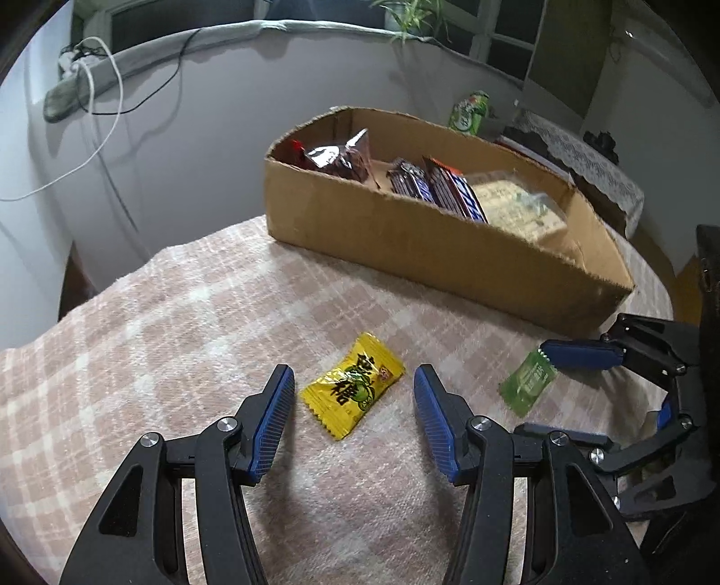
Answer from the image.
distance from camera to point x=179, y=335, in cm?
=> 12.9 cm.
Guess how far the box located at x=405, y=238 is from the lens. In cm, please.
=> 14.1 cm.
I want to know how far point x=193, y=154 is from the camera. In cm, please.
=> 42.4 cm.
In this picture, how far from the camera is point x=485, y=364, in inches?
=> 5.7 in.
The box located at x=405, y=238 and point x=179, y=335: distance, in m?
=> 0.134 m.
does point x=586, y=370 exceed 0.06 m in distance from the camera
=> Yes.
